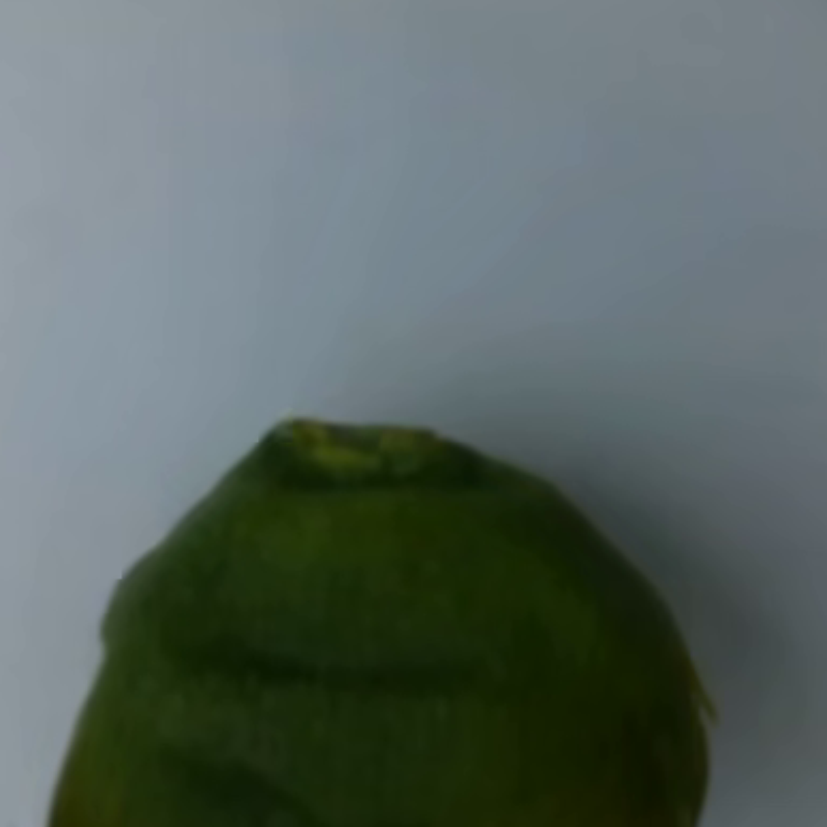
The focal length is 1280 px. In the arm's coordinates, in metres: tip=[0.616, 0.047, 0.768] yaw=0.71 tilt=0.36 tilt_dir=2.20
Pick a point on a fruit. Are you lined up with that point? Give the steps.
Fruit: at (387, 665)
Spot straight below the gripper: (476, 747)
Offset right in the image ≈ -0.009 m
Offset up in the image ≈ 0.011 m
Image right, in the arm's axes = (cos(yaw), sin(yaw)) = (cos(0.71), sin(0.71)) = (0.758, 0.652)
Image up, in the arm's axes = (-sin(yaw), cos(yaw)) = (-0.652, 0.758)
Move = offset right × image right + offset up × image up = -0.009 × (0.758, 0.652) + 0.011 × (-0.652, 0.758) = (-0.014, 0.002) m
Target = tip + move = (0.616, 0.047) + (-0.014, 0.002) = (0.602, 0.049) m
Length of the move = √((-0.014)² + 0.002²) = 0.014 m
Lined up (within 0.02 m)? 0.014 < 0.02, so yes
